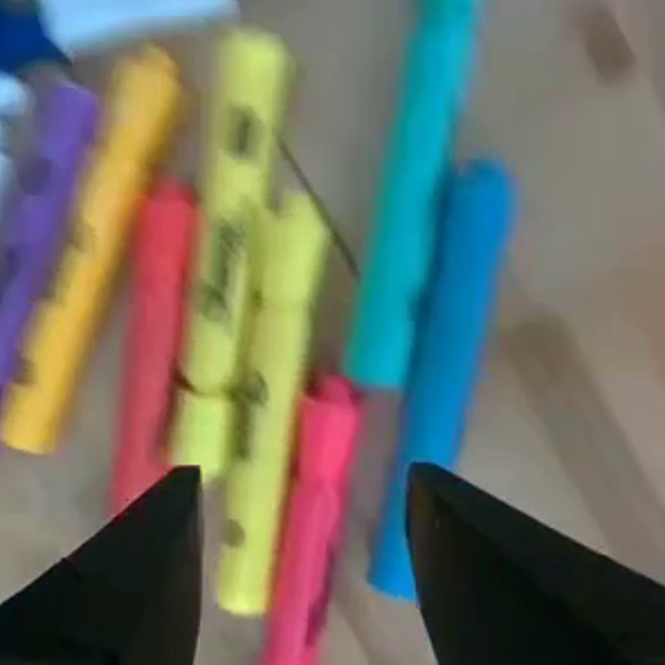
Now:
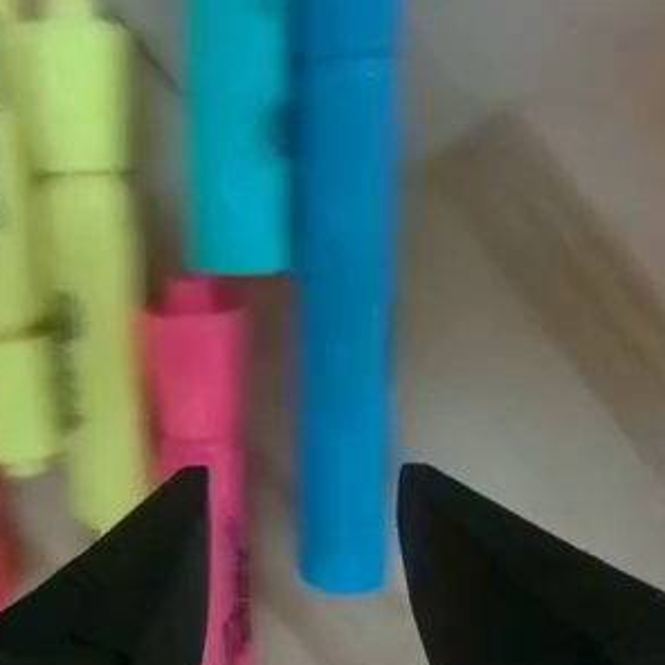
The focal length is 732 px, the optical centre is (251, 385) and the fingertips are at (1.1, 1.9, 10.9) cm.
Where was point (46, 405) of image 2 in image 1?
[226, 443]
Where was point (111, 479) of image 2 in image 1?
[259, 498]
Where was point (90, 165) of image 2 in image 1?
[294, 302]
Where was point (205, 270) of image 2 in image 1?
[351, 378]
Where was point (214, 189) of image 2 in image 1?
[368, 331]
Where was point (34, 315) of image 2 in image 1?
[233, 384]
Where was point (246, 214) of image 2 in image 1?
[385, 351]
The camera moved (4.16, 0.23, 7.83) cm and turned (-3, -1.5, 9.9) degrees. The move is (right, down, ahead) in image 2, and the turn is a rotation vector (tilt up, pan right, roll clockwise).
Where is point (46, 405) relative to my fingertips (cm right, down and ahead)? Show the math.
Same point in image 1: (226, 443)
Lens distortion: small
Corrected for the turn = (226, 443) rotated by (3, 1.5, -9.9) degrees = (252, 406)
Parallax in x = 252 - 46 = 206 px
Pixels from centre = 252 - 251 = 1 px
Depth = (focal length × move right - pixels from centre × move ahead) / parallax = (732 × 4.16 - 1 × 7.83) / 206 = (3045.12 - 7.83) / 206 = 3037.29 / 206 = 14.7 cm
Right of the camera = (x - centre x) × depth / focal length = (46 - 251) × 14.7 / 732 = -4.1 cm
Down from the camera = (y - centre y) × depth / focal length = (405 - 385) × 14.7 / 732 = 0.4 cm
From the fingertips = (right, down, depth) - fingertips = (-4.1, 0.4, 14.7) - (1.1, 1.9, 10.9) = (-5.2, -1.5, 3.8) cm
Between the fingers? no
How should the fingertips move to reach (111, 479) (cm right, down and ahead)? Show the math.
Same point in image 1: (259, 498)
Lens distortion: small
Corrected for the turn = (259, 498) rotated by (3, 1.5, -9.9) degrees = (294, 455)
Parallax in x = 294 - 111 = 183 px
Pixels from centre = 294 - 251 = 43 px
Depth = (focal length × move right - pixels from centre × move ahead) / parallax = (732 × 4.16 - 43 × 7.83) / 183 = (3045.12 - 336.69) / 183 = 2708.43 / 183 = 14.8 cm
Right of the camera = (x - centre x) × depth / focal length = (111 - 251) × 14.8 / 732 = -2.8 cm
Down from the camera = (y - centre y) × depth / focal length = (479 - 385) × 14.8 / 732 = 1.9 cm
From the fingertips = (right, down, depth) - fingertips = (-2.8, 1.9, 14.8) - (1.1, 1.9, 10.9) = (-3.9, 0.0, 3.9) cm
Between the fingers? no
